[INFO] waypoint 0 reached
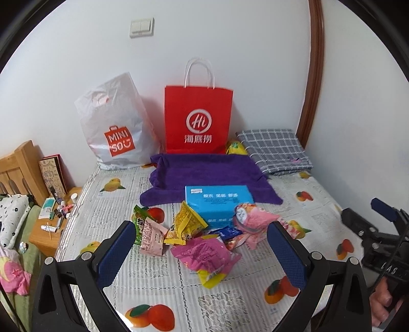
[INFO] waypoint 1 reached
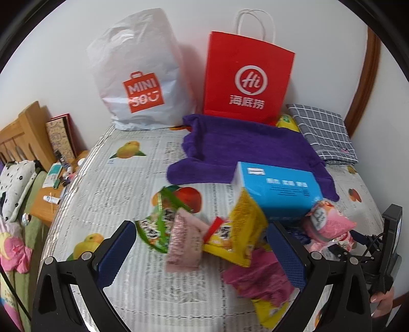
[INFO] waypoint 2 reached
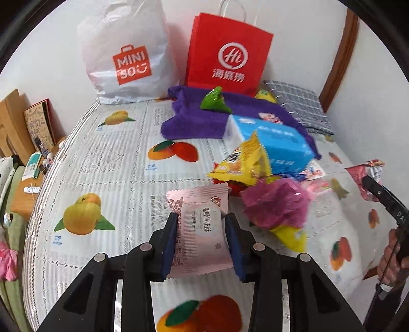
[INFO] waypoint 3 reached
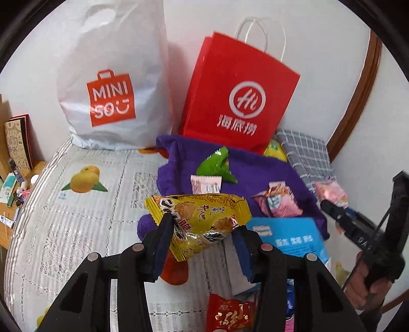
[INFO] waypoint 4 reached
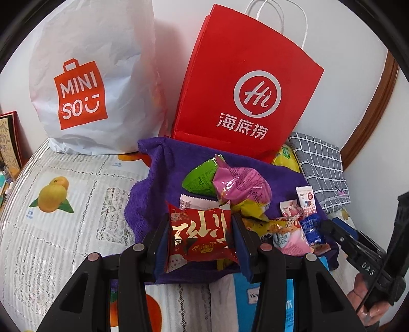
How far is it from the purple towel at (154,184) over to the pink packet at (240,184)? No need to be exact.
10cm

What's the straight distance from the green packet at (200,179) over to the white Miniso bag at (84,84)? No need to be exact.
21cm

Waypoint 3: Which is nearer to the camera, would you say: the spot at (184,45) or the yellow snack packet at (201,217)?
The yellow snack packet at (201,217)

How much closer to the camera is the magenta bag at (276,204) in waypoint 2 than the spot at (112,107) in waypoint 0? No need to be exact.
21cm

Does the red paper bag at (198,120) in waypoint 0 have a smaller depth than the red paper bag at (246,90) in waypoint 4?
No

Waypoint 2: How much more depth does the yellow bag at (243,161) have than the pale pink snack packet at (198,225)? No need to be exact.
5cm

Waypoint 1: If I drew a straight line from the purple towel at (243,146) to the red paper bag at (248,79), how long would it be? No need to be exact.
18cm

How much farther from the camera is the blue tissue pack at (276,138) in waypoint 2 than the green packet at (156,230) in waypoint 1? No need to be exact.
5cm

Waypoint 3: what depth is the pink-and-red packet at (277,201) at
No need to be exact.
23cm

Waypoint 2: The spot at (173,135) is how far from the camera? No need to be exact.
26cm

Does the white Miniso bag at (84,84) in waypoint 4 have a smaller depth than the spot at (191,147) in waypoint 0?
Yes

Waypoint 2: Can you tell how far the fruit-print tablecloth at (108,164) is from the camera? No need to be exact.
21cm

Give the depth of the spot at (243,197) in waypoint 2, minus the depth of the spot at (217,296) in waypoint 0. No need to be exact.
-7cm

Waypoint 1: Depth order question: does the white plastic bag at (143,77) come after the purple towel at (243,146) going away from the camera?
No

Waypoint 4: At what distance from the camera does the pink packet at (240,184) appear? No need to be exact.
18cm

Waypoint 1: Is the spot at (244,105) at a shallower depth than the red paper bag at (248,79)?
No

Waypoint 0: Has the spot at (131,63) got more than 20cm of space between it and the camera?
Yes

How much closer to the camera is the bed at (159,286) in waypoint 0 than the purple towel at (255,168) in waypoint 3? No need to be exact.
16cm

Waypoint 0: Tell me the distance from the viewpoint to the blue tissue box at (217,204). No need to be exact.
33cm

